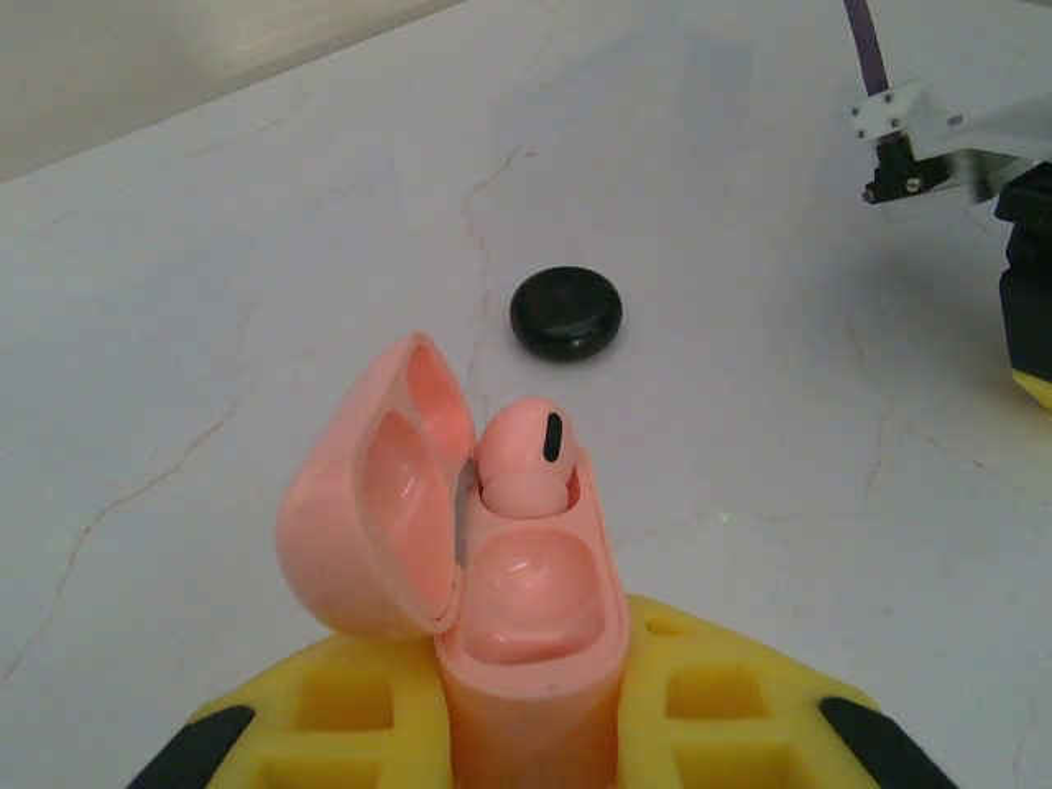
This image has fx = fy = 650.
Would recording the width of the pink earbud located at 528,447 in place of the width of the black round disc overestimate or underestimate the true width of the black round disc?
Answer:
Underestimate
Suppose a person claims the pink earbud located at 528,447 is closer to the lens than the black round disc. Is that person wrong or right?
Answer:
Right
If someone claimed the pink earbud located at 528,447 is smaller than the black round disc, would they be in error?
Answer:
No
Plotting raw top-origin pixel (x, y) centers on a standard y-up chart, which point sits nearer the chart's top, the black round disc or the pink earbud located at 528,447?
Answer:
The pink earbud
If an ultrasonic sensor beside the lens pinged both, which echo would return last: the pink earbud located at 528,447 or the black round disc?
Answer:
The black round disc
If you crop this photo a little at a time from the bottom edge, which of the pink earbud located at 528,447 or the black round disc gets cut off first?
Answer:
The pink earbud
